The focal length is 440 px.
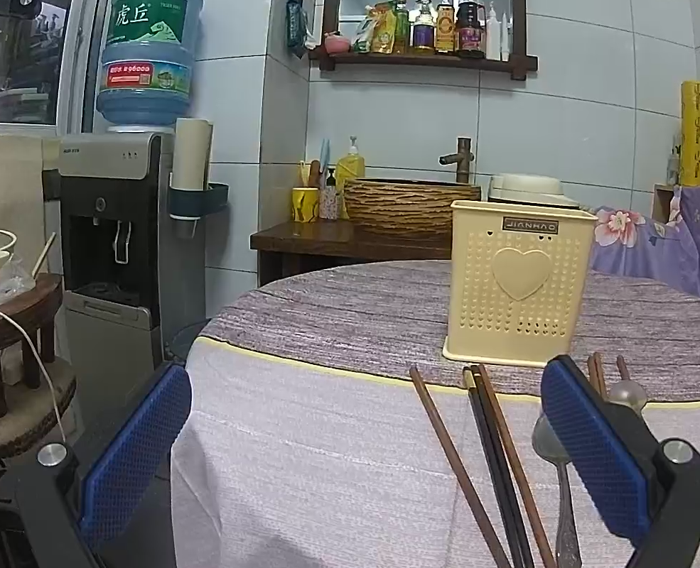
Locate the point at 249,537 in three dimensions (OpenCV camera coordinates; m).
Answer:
(-0.058, 0.146, 0.215)

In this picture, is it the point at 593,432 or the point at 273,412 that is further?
the point at 273,412

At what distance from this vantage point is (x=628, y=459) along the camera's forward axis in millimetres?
66

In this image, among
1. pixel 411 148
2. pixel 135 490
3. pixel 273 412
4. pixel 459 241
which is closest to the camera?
pixel 135 490

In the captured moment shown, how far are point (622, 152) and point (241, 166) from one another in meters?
1.274

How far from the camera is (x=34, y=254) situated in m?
0.896

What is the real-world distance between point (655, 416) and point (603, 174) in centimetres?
128.6

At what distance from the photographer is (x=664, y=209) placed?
123.2cm

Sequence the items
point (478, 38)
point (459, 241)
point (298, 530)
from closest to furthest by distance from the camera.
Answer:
1. point (298, 530)
2. point (459, 241)
3. point (478, 38)

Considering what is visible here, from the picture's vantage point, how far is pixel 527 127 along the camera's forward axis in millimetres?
1319

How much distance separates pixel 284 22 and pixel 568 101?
977mm

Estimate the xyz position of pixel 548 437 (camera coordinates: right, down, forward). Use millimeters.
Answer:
(139, 113, 275)

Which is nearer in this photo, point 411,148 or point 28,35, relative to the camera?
point 28,35

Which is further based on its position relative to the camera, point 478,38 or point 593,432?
point 478,38

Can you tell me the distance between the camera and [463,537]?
0.204 metres

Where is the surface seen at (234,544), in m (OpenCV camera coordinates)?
(-0.068, 0.154, 0.217)

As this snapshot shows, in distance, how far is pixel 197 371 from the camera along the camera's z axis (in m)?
0.382

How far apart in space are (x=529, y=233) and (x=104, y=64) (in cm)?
105.5

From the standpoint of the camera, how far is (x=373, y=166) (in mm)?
1450

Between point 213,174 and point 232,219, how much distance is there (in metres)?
0.138

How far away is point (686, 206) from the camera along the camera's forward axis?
1044 mm

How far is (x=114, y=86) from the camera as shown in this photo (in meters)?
0.870

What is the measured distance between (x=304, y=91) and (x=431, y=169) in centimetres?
50.8
